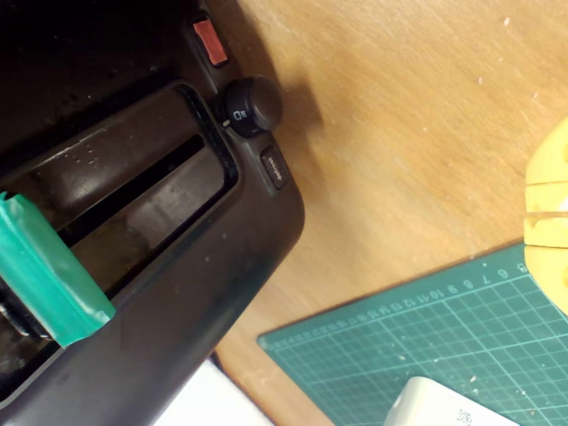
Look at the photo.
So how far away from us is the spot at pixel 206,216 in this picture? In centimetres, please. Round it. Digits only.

25

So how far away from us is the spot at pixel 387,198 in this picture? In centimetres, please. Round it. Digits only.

34

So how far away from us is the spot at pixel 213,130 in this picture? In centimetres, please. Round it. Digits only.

27

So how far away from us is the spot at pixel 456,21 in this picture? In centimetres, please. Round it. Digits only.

25

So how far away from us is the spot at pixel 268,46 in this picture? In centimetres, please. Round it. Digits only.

32

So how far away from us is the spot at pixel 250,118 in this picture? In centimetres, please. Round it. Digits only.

27

